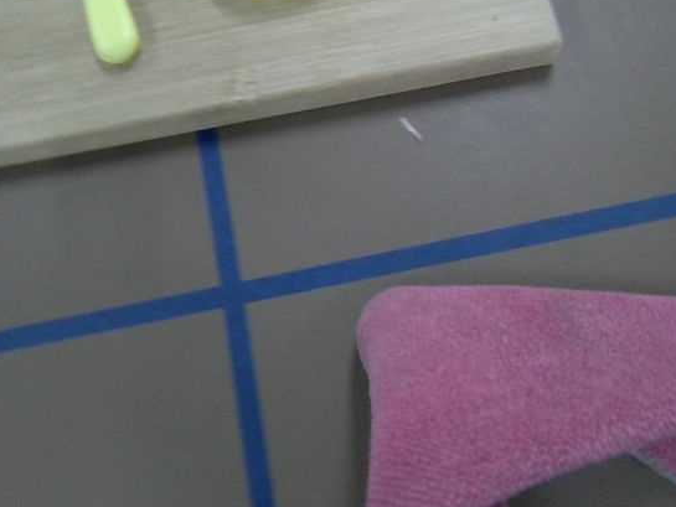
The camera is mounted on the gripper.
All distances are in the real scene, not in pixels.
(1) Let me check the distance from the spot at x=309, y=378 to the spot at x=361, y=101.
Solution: about 0.130 metres
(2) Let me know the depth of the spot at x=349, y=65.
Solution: about 0.258 metres
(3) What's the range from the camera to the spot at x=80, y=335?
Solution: about 0.258 metres
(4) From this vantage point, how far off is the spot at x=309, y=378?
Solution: about 0.241 metres
